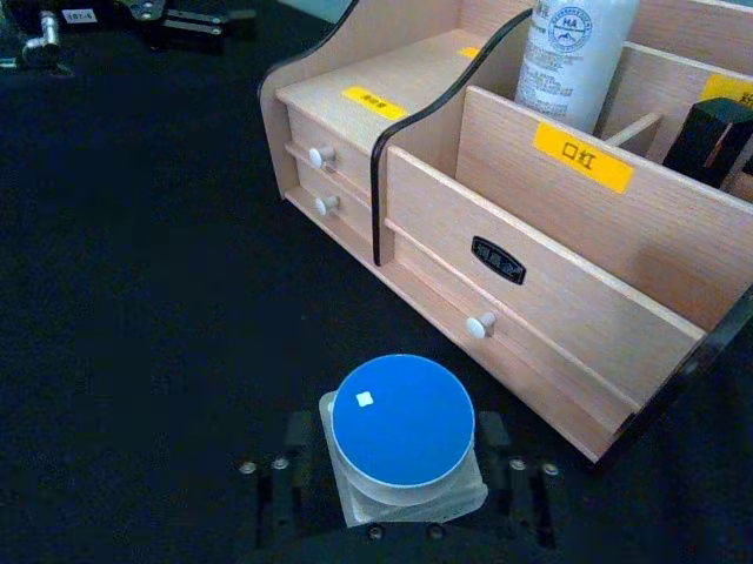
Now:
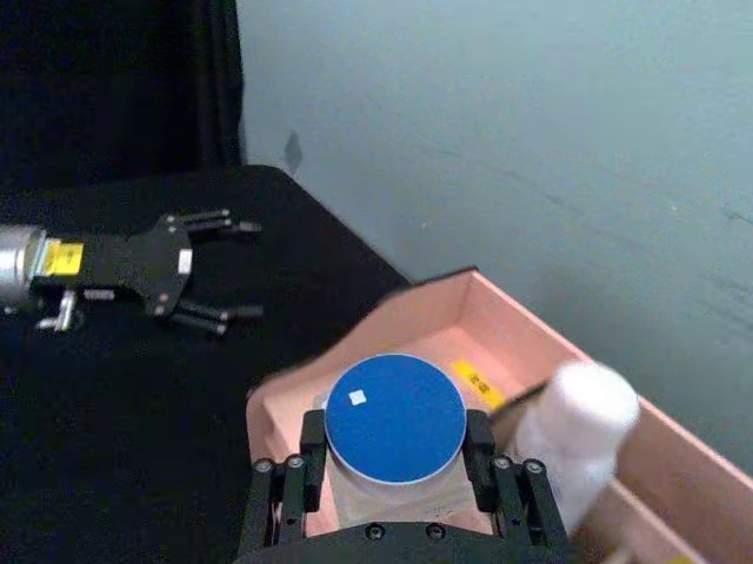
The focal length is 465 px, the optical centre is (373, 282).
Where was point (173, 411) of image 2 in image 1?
[190, 171]
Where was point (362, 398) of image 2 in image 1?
moved
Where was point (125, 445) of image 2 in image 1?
[151, 198]
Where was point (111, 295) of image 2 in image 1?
[91, 16]
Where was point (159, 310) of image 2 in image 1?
[146, 16]
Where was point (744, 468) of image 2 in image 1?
out of view
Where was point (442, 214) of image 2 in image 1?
out of view
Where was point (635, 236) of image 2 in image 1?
out of view
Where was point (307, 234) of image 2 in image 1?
[286, 33]
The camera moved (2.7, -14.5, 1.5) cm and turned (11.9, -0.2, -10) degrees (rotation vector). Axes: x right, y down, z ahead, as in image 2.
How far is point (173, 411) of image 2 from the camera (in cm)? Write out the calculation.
In image 1: (190, 171)
Lens distortion: small
Without the rotation = (190, 171) rotated by (-11.9, 0.2, 10) degrees = (211, 241)
Parallax in y = 241 - 411 = -170 px
Pixels from centre = 241 - 282 = -41 px
Depth = (focal length × move down - pixels from centre × move ahead) / parallax = (465 × (-14.5) - (-41) × 1.5) / (-170) = (-6742.5 - (-61.5)) / (-170) = -6681 / (-170) = 39.3 cm
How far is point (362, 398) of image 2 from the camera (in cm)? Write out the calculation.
In image 1: it moved, so can't triangulate
Depth by eye ≈ 15.7 cm
